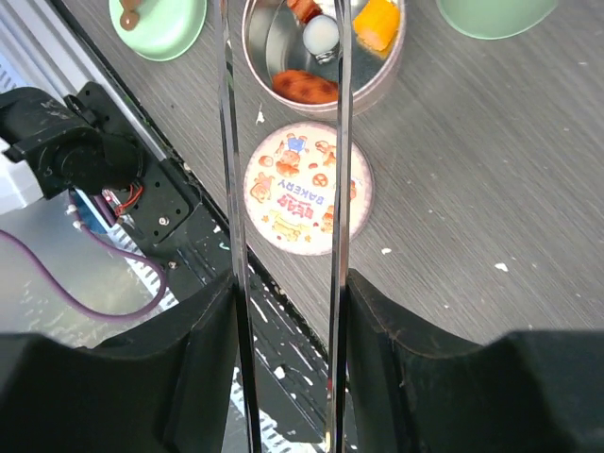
Operator: What's nearer the camera in this picture, the spot at (296, 105) or the spot at (306, 360)?
Options: the spot at (296, 105) | the spot at (306, 360)
Robot: the spot at (296, 105)
Operator: Straight-line distance, the spot at (132, 151) to the spot at (306, 360)?
Options: 29.9 centimetres | 14.2 centimetres | 63.0 centimetres | 132.7 centimetres
Robot: 29.9 centimetres
Operator: please estimate depth for the spot at (132, 151)
Options: 21.9 centimetres | 40.4 centimetres | 11.9 centimetres
Robot: 40.4 centimetres
Operator: Report the depth value at the spot at (127, 171).
Options: 68.1 centimetres | 39.7 centimetres
Robot: 39.7 centimetres
Operator: How far is the spot at (322, 384) from me, looking through this camera?
Options: 40.8 centimetres | 58.8 centimetres | 28.4 centimetres | 84.6 centimetres
Robot: 40.8 centimetres
Operator: Compute the depth of the spot at (275, 31) in camera coordinates.
Options: 68.4 centimetres | 37.6 centimetres
Robot: 37.6 centimetres
